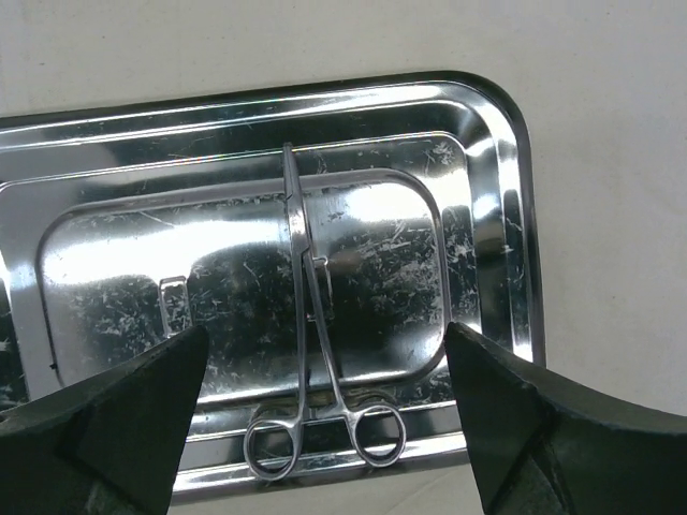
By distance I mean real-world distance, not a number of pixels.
Query: what is distance between pixel [427, 106] and pixel [636, 88]
Reply in plain English.
Result: As the crow flies, pixel [427, 106] to pixel [636, 88] is 0.090 m.
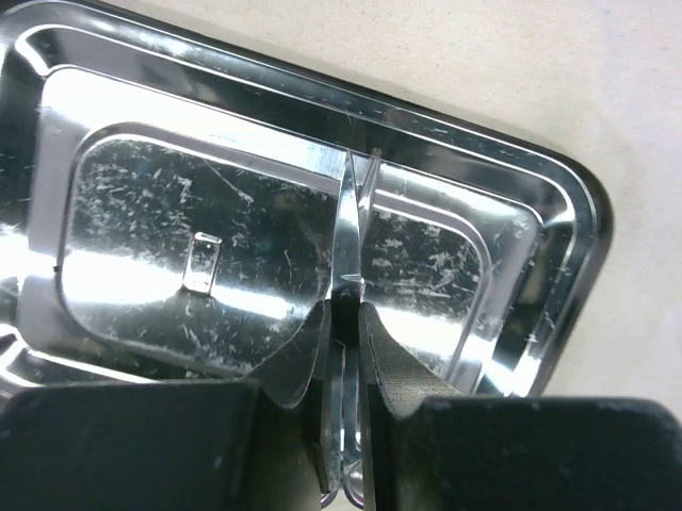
Query: what is distance between pixel [180, 32] and pixel [515, 62]
Reply in plain English.
Result: As the crow flies, pixel [180, 32] to pixel [515, 62] is 0.120 m.
